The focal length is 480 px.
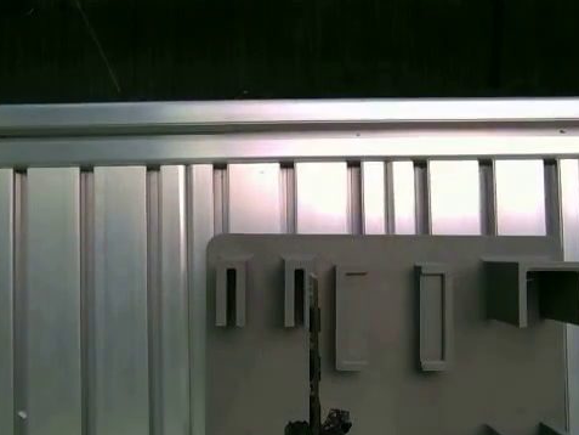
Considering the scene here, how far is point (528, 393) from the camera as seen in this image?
0.273 meters

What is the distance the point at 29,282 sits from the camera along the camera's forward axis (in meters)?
0.274

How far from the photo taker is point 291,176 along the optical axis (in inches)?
11.32

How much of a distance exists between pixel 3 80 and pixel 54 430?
105.2 centimetres

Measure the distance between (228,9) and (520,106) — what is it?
950 mm

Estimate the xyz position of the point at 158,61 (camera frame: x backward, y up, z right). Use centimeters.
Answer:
(-109.1, 35.1, -29.5)

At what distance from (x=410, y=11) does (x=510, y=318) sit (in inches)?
40.38

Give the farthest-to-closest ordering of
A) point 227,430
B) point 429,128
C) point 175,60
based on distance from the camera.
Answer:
point 175,60 → point 429,128 → point 227,430

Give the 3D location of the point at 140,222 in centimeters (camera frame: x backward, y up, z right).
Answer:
(-28.0, -0.3, -8.7)

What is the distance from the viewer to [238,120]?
28.5 centimetres

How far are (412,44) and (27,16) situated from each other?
87.5 centimetres

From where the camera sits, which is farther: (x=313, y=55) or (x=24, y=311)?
(x=313, y=55)

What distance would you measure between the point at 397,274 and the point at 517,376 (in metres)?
0.091

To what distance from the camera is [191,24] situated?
1.100 m

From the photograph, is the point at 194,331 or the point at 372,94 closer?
the point at 194,331

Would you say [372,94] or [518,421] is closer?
[518,421]

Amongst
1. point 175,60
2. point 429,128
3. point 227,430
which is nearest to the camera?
point 227,430

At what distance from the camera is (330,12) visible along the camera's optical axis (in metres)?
1.111

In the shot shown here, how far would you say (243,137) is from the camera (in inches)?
11.26

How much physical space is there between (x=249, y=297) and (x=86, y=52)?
1.015 m

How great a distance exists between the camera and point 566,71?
1115mm

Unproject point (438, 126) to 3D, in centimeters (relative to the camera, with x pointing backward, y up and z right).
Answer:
(-29.0, 5.4, 8.9)

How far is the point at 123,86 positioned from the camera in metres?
1.084
